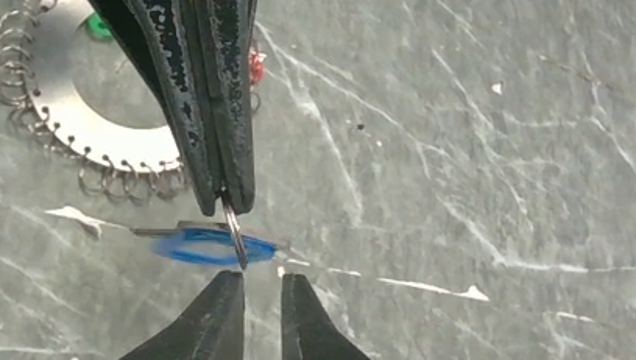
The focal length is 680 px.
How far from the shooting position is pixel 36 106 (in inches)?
15.62

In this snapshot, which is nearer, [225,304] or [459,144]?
[225,304]

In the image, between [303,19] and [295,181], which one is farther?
[303,19]

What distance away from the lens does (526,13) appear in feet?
2.037

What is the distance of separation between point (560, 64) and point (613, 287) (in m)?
0.203

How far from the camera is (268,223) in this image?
1.490 feet

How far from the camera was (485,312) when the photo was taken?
522 mm

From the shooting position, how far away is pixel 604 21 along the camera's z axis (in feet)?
2.201

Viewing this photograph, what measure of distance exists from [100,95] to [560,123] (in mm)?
397

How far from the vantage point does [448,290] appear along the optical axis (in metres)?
0.511

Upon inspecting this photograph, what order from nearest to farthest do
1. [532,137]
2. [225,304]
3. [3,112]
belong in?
[225,304] → [3,112] → [532,137]

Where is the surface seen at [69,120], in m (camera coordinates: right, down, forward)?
(-0.150, -0.036, 0.403)

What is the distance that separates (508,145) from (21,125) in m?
0.381

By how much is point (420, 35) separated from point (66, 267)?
33.1cm

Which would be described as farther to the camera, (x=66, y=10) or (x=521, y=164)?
(x=521, y=164)

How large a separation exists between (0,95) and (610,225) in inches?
19.83

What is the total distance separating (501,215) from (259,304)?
22.4 centimetres

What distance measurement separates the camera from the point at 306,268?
0.460 metres

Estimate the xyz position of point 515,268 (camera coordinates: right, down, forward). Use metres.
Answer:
(0.157, 0.071, 0.546)

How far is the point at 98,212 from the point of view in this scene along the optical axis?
15.89 inches

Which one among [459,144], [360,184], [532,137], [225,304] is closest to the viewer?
[225,304]

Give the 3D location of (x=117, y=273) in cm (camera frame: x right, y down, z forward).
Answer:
(-12.1, 5.6, 40.0)

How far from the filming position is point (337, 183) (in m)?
0.487
